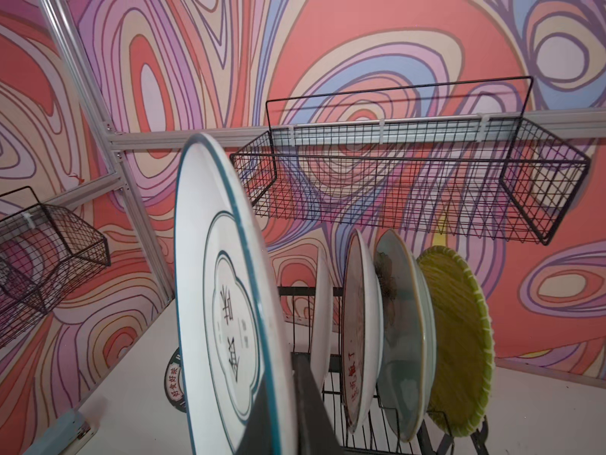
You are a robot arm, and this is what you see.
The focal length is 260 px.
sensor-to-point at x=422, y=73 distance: 41 centimeters.
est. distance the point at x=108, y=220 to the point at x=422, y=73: 74 centimeters.
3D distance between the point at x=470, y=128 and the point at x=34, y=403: 93 centimeters.
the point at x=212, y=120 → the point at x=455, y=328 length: 53 centimeters.
